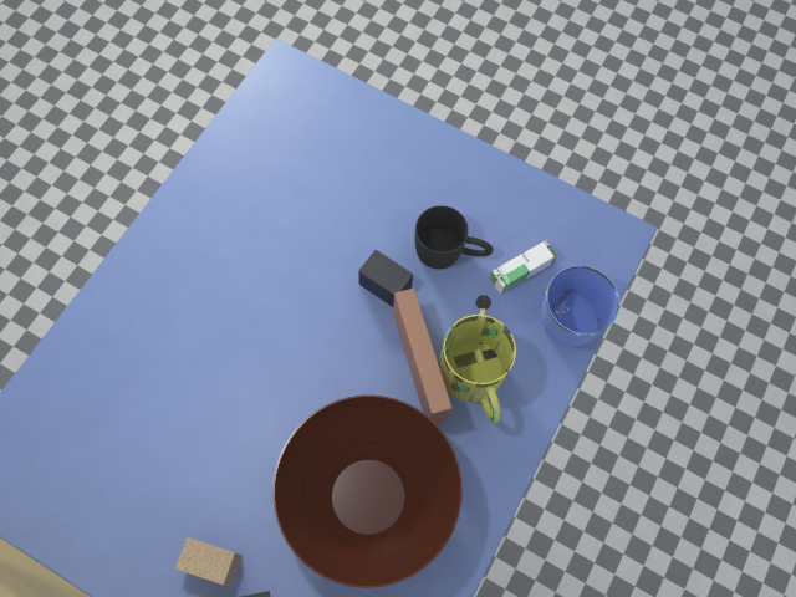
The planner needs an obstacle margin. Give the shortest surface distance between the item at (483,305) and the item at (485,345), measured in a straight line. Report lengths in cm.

1.8

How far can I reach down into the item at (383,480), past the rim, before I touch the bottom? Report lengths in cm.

8.6

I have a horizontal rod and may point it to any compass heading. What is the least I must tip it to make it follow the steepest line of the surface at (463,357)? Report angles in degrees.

0

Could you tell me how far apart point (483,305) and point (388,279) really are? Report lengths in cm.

14.5

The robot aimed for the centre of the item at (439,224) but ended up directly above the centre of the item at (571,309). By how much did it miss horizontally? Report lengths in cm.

21.5

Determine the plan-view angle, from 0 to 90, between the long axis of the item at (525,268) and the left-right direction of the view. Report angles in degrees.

32

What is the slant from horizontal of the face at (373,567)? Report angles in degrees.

53

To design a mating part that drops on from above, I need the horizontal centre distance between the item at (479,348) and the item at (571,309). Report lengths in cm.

16.1

